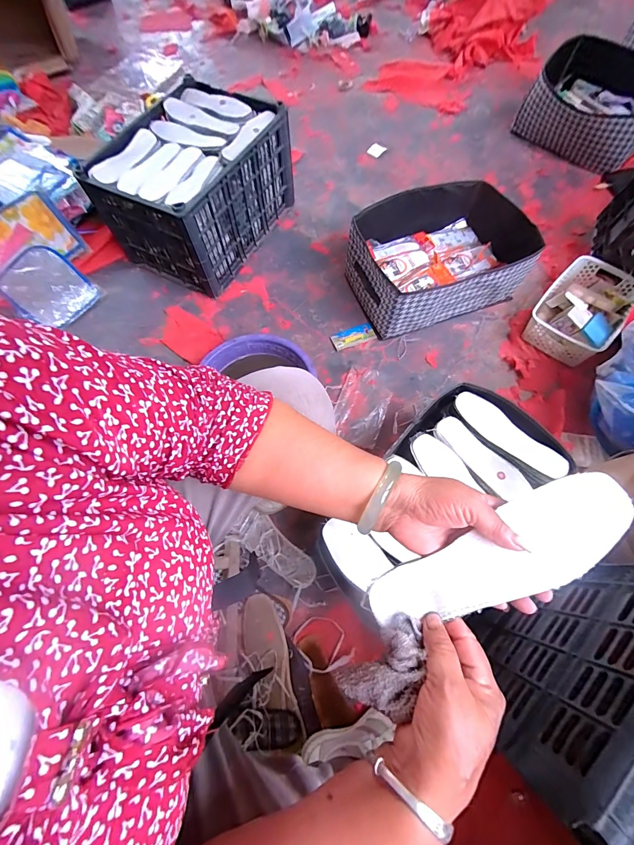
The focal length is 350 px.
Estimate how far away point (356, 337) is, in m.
0.981
